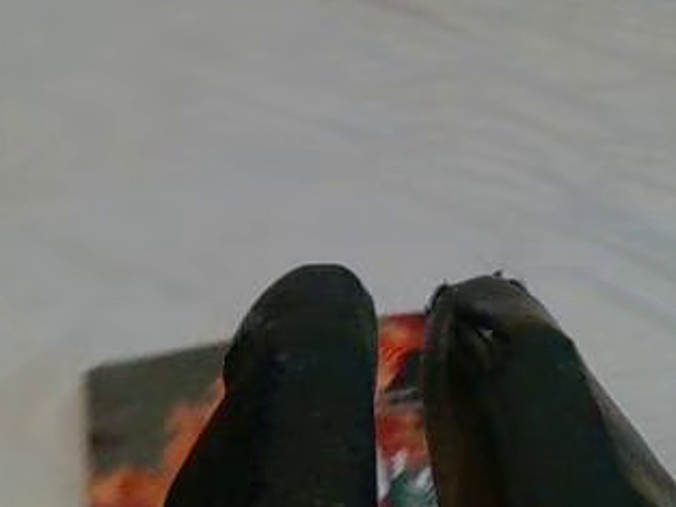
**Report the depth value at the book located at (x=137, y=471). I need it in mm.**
About 293 millimetres.

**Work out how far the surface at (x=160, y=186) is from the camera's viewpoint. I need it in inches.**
About 16.7 inches.

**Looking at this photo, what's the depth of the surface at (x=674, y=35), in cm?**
About 59.3 centimetres.

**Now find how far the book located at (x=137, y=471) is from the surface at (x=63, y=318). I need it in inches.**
About 3.4 inches.

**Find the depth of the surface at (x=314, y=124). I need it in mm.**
About 478 millimetres.

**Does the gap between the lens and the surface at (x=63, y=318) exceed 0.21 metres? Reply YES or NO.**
YES.

